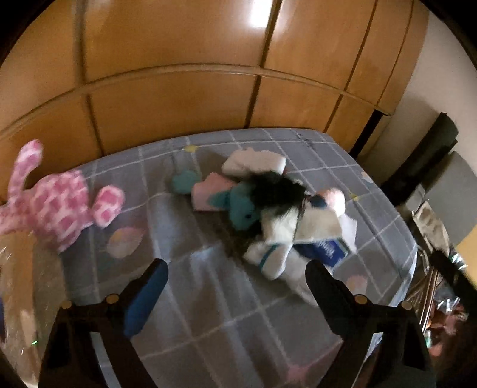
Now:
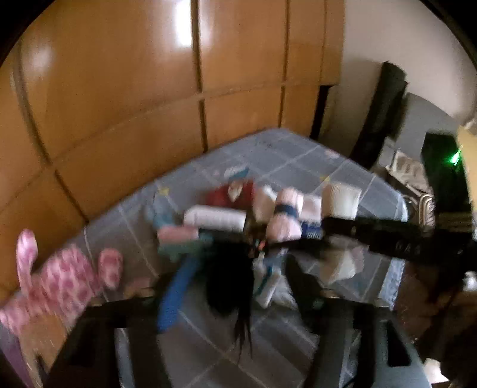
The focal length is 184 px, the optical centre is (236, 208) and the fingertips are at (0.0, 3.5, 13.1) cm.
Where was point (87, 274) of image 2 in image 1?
[79, 203]
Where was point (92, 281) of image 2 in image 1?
[82, 212]
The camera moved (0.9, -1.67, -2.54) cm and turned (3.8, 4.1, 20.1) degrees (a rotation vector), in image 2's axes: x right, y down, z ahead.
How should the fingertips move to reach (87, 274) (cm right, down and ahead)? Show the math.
In image 1: (79, 203)
Lens distortion: too large to triangulate
Depth by eye ≈ 19.6 cm
Right of the camera ≈ -22.8 cm
Down from the camera ≈ 10.2 cm
From the fingertips = (right, down, depth) - fingertips = (-22.8, 10.2, 19.6) - (0.0, 3.5, 13.1) = (-22.8, 6.7, 6.5) cm
Between the fingers? no
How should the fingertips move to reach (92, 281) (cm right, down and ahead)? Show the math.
In image 1: (82, 212)
Lens distortion: too large to triangulate
Depth by eye ≈ 19.7 cm
Right of the camera ≈ -22.0 cm
Down from the camera ≈ 11.1 cm
From the fingertips = (right, down, depth) - fingertips = (-22.0, 11.1, 19.7) - (0.0, 3.5, 13.1) = (-22.0, 7.6, 6.6) cm
Between the fingers? no
